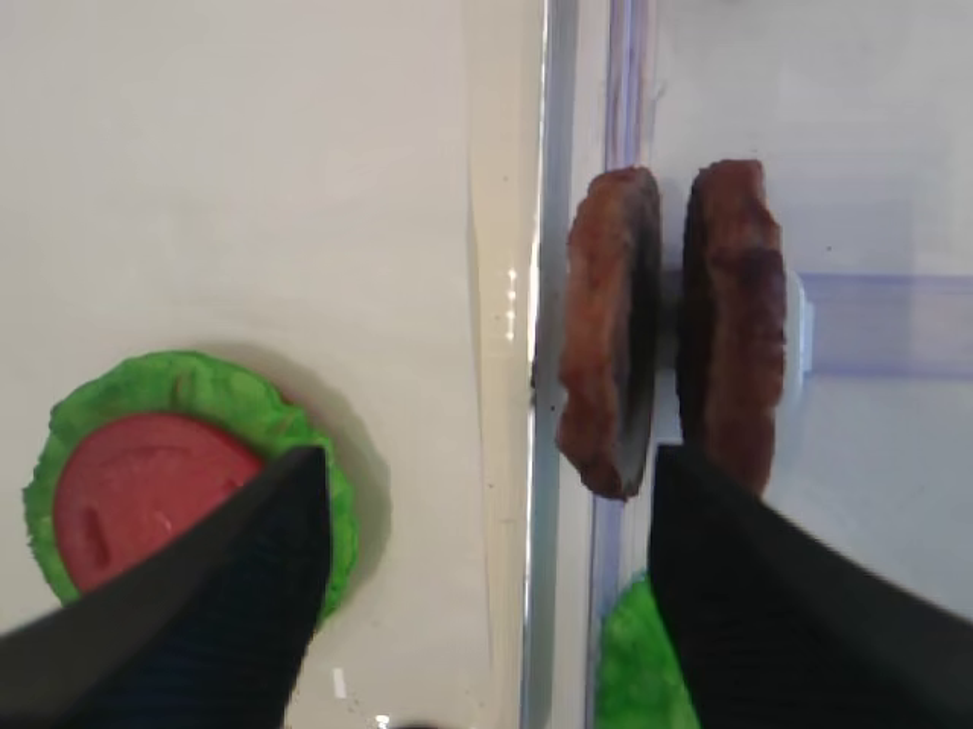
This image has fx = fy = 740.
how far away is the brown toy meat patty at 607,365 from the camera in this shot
0.168 meters
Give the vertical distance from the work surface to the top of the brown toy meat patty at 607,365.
0.089 meters
